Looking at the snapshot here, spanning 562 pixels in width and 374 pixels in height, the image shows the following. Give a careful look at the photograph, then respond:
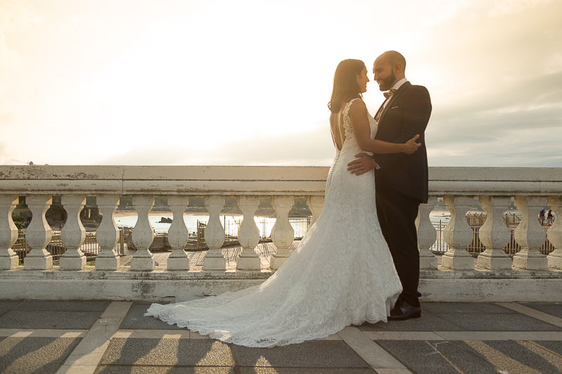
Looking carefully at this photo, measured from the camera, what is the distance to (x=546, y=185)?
376 centimetres

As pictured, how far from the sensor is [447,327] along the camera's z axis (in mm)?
2857

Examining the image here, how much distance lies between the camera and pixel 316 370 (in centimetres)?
210

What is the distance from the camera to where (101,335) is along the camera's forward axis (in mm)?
2567

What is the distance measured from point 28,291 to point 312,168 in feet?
9.87

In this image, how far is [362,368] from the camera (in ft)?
6.95

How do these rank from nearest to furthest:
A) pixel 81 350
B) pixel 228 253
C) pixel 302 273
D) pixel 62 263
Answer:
pixel 81 350, pixel 302 273, pixel 62 263, pixel 228 253

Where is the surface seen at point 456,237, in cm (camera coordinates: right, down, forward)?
(185, 53, 380)

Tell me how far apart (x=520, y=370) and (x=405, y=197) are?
147 centimetres

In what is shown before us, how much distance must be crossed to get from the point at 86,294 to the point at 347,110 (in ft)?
9.89

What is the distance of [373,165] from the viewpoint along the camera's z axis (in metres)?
3.20

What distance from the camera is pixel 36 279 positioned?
3525mm

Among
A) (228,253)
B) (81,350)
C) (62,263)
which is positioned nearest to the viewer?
(81,350)

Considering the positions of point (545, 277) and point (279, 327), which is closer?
point (279, 327)

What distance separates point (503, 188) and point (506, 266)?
84 cm

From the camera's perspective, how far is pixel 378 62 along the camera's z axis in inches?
129

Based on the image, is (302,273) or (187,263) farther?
(187,263)

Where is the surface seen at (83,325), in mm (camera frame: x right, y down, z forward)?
(-1512, 1063, 2764)

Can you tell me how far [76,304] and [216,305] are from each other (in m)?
1.37

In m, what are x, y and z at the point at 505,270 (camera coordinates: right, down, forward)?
(2.37, 0.88, 3.81)

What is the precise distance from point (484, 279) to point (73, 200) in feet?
14.0

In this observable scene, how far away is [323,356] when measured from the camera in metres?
2.29
